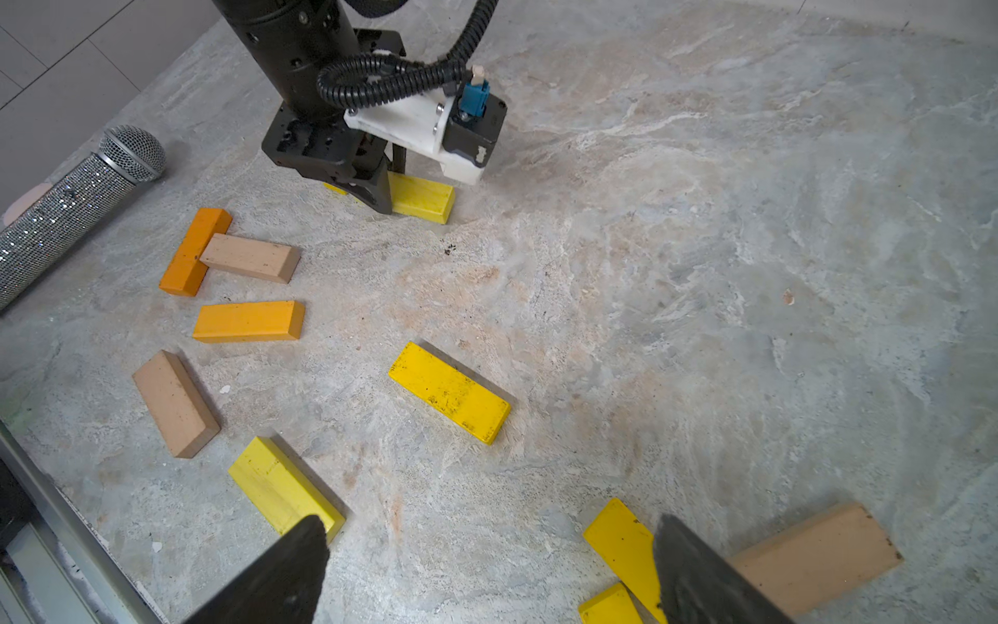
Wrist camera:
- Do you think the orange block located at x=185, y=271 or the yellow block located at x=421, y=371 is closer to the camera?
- The yellow block, it seems.
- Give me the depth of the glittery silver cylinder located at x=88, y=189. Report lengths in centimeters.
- Somewhere near 36.5 centimeters.
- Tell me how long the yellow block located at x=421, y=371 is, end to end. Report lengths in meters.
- Best guess, 0.092 meters.
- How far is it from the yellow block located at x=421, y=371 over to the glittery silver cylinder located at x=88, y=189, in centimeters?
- I'd say 41.5 centimeters.
